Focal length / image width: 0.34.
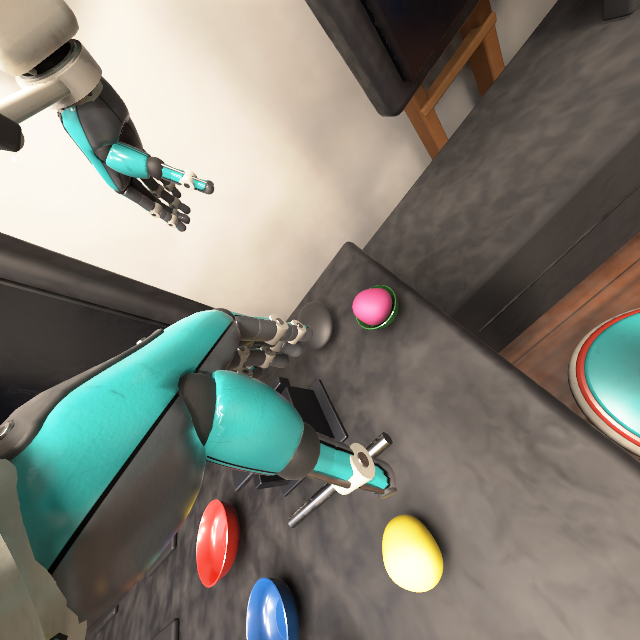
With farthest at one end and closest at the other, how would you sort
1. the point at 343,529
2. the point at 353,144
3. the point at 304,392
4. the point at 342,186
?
the point at 342,186, the point at 353,144, the point at 304,392, the point at 343,529

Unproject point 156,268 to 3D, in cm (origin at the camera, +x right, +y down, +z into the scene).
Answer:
(-57.7, -18.2, 85.7)

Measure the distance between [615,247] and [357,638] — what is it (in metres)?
1.13

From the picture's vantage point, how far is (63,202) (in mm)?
670

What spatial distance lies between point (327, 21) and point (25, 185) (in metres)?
0.82

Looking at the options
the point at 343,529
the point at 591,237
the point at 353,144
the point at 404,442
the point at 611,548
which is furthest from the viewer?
the point at 353,144

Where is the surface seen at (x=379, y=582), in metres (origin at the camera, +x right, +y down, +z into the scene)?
(0.072, 0.316, 0.292)

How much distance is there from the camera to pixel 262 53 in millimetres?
646

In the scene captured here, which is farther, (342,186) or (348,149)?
(342,186)

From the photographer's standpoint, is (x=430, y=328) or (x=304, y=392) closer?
(x=430, y=328)

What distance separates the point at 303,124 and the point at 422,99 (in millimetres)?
370

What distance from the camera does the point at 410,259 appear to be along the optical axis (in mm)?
739

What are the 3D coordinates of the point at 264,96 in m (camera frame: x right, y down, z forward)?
(-0.159, -0.642, 0.698)

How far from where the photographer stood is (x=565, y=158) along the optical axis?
0.53m

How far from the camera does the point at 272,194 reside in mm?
858

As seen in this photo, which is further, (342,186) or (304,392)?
(342,186)

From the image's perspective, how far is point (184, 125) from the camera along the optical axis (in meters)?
0.67

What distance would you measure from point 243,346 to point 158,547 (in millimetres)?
81

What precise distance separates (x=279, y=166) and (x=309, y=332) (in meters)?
0.87

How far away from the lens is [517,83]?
0.67m

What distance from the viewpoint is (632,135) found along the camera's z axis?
1.551 ft

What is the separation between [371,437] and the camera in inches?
14.09

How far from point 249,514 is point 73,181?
0.94 metres
